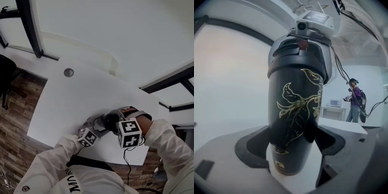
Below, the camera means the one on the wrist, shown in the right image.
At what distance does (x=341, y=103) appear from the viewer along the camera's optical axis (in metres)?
1.78

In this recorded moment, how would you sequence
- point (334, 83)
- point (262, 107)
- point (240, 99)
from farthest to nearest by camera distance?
1. point (334, 83)
2. point (262, 107)
3. point (240, 99)

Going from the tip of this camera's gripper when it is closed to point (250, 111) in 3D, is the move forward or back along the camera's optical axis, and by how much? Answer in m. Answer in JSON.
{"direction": "forward", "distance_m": 0.481}

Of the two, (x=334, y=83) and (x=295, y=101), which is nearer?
(x=295, y=101)

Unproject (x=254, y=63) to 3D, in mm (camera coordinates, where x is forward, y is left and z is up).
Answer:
(595, 472, 428)

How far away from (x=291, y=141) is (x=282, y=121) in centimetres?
3.7

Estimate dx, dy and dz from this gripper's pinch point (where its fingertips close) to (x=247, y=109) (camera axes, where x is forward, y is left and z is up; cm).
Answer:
(45.9, 51.1, -8.4)

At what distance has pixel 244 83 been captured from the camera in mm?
534

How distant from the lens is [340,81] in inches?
74.94

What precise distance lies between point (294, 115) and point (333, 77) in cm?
289.2

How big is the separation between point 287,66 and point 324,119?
550 mm

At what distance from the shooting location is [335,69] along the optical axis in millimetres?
2030

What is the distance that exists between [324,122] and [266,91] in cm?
75.5

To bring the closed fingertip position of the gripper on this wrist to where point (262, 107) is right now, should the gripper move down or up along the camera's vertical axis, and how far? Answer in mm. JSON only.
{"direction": "down", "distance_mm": 78}

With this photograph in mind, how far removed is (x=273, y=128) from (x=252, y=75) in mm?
745

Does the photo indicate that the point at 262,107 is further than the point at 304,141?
Yes

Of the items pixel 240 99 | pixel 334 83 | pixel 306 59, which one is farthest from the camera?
pixel 334 83

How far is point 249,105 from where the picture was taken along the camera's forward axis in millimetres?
580

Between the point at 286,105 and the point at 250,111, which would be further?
the point at 250,111

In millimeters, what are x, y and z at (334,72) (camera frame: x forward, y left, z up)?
(2040, -1908, 1069)

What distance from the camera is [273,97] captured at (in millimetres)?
83

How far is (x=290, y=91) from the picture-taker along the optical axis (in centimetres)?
7.4

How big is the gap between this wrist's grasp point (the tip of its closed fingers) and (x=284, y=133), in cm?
3.9

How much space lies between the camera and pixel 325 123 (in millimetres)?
376

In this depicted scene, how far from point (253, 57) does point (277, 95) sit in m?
0.85

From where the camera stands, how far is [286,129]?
2.98 inches

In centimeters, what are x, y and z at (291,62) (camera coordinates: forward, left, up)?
(7.1, -0.1, 4.8)
